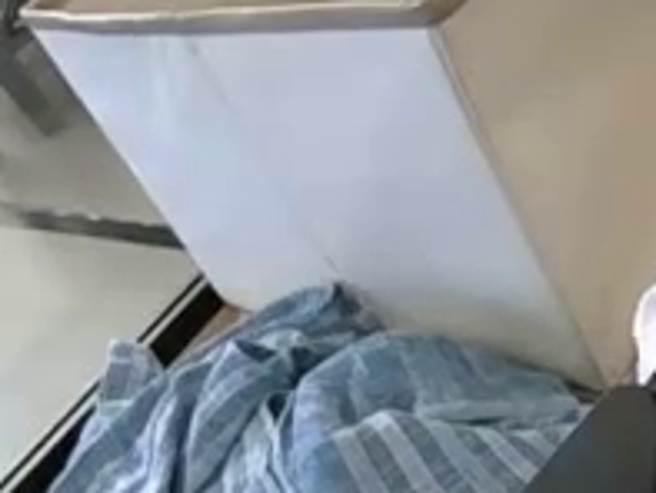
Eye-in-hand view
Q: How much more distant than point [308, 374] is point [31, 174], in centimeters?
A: About 290.1 cm further away.
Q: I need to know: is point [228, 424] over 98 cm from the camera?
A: No
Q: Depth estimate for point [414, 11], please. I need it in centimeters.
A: 37.8 cm from the camera.
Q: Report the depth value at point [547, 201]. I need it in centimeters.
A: About 43.0 cm.
